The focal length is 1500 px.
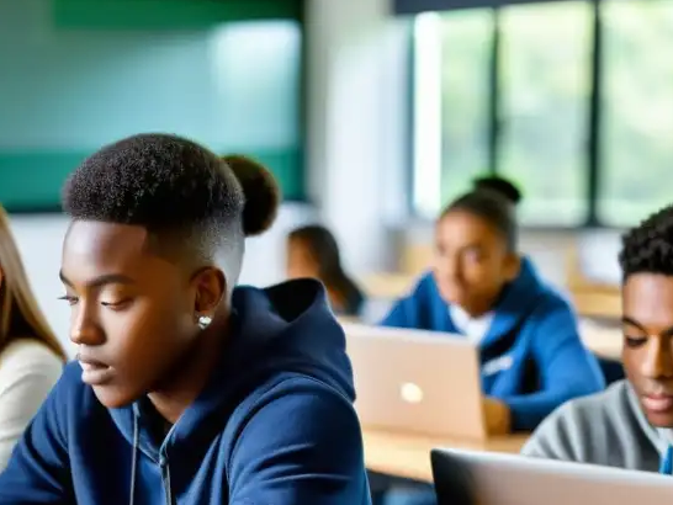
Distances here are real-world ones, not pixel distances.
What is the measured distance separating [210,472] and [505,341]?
2068 millimetres

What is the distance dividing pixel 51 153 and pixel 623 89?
2.97 m

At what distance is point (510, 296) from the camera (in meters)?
3.80

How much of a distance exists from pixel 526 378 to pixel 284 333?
1.97m

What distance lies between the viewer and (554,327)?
3700 mm

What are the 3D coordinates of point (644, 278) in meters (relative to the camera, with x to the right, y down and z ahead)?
(0.44, 0.04, 2.21)

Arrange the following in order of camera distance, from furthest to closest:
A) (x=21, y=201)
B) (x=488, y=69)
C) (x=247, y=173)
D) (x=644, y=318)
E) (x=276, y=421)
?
(x=488, y=69) → (x=21, y=201) → (x=247, y=173) → (x=644, y=318) → (x=276, y=421)

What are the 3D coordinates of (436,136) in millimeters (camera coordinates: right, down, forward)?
(592, -689, 8986)

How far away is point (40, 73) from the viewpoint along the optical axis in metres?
7.30

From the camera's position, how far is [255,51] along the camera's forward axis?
8.42 m

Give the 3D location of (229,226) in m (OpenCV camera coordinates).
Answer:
(-0.13, -0.03, 1.83)

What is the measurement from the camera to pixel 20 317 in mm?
2387

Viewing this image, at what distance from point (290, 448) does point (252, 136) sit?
680 cm

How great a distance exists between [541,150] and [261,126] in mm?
1554

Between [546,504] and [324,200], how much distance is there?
694 centimetres

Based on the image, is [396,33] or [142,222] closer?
[142,222]

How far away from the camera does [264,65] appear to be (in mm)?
8466

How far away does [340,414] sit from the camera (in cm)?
173

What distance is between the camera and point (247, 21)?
8.36m

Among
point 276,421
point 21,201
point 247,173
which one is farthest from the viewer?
point 21,201

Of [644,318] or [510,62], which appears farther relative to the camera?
[510,62]

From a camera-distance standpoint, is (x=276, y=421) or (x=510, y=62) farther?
(x=510, y=62)

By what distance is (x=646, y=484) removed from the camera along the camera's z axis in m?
1.76
